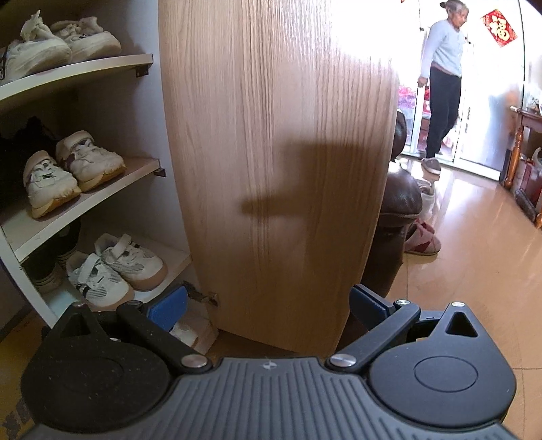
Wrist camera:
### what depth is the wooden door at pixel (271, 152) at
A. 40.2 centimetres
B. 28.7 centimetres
B.

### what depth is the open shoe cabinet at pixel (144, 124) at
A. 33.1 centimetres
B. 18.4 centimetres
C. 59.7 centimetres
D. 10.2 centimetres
A.

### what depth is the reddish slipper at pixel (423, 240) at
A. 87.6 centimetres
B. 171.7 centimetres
A.

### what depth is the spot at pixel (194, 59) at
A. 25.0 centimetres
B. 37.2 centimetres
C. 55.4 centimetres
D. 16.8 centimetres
A.

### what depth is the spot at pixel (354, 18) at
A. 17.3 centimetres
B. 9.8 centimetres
A.

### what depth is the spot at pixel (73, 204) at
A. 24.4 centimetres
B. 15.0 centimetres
A.

